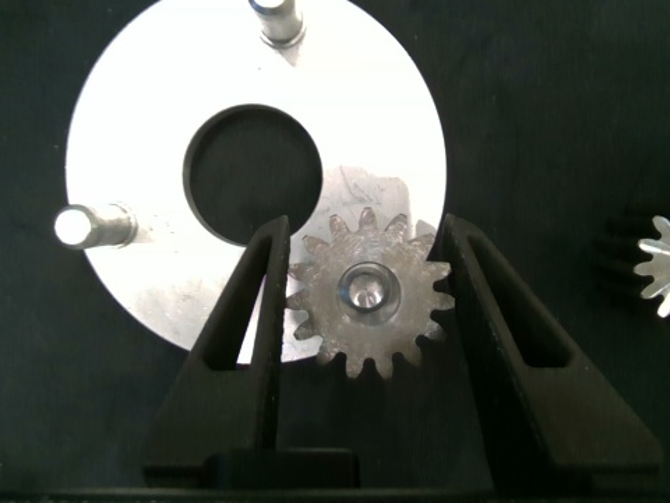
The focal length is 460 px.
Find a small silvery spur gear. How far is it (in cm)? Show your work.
Pixel: (367, 298)
Opposite edges: (370, 208), (370, 358)
Apparent span = 358 - 208 = 150 px
True span ~ 3.6 cm
Distance = focal length * true span / apparent span = 460 * 3.6 / 150 = 11.0 cm
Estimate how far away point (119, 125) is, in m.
0.16
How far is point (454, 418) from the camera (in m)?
0.17
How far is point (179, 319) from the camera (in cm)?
16.9
